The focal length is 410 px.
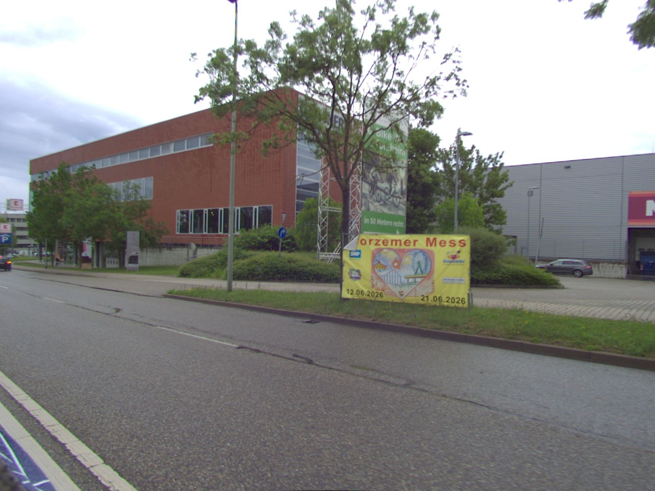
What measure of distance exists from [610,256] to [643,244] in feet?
21.1

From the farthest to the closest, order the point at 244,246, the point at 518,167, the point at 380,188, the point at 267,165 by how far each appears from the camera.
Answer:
the point at 518,167
the point at 267,165
the point at 244,246
the point at 380,188

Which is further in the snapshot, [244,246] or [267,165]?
[267,165]

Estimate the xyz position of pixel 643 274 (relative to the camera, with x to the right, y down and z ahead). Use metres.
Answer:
(33.94, 3.04, 43.51)

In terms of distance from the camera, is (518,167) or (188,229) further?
(518,167)

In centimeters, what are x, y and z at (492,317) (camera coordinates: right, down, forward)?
(342, 144, 841)

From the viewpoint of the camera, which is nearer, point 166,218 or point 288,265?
point 288,265

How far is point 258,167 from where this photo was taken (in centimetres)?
3707

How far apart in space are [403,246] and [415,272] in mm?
723

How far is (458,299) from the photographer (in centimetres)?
991

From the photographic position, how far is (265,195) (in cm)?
3671

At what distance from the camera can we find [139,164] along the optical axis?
5029 cm

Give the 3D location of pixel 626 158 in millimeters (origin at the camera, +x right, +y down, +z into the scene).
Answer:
(31813, -8993, 43124)

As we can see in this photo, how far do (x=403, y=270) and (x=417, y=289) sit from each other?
2.03 feet

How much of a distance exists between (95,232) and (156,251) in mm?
9587

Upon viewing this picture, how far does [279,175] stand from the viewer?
117 feet

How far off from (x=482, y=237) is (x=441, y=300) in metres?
9.64

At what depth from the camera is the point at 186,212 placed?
44115 mm

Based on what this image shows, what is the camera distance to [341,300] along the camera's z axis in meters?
11.4

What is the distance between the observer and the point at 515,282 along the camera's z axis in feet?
60.0

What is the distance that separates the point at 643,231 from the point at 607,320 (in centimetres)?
4878

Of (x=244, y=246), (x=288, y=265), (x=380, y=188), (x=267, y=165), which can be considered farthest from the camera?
(x=267, y=165)

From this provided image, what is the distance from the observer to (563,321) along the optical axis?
7933 mm
